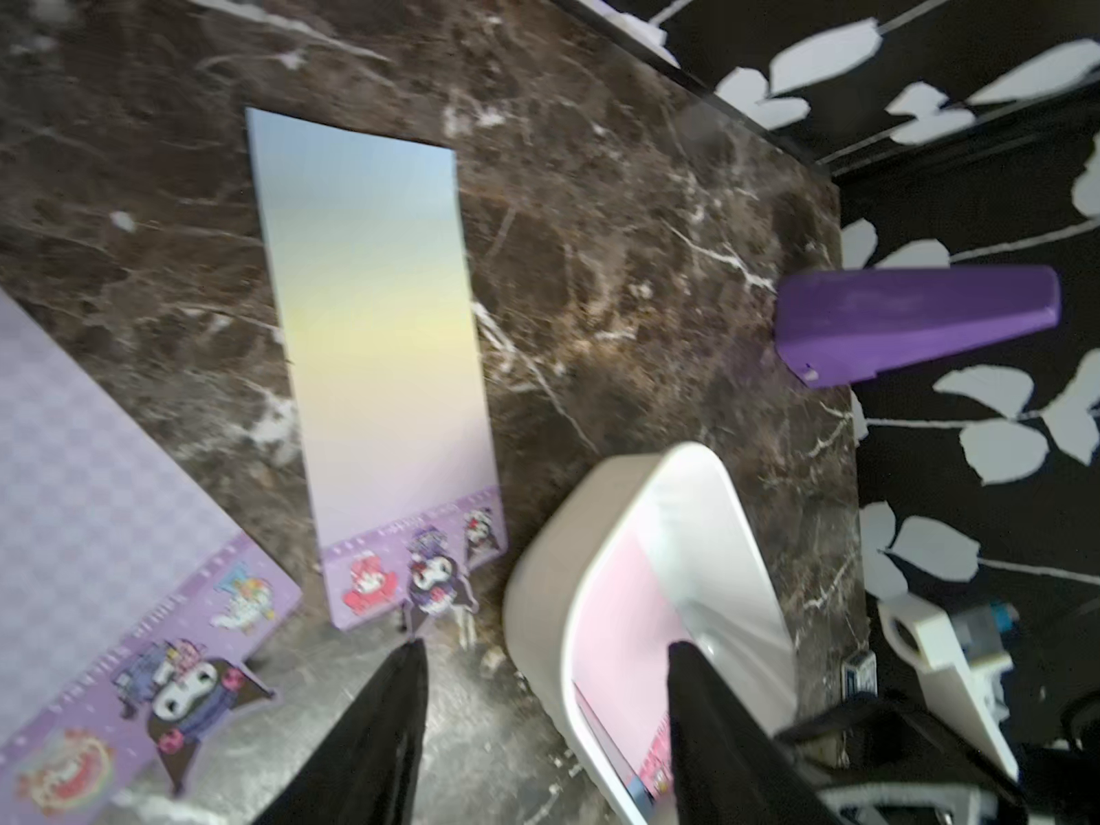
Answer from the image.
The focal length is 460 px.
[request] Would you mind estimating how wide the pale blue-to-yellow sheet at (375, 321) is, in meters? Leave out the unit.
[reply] 0.093
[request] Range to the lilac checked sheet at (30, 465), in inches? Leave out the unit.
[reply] 5.7
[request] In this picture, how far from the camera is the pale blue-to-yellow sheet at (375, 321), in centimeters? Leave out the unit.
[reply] 21.8
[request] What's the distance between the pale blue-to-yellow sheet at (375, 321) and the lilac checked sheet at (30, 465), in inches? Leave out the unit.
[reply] 4.9
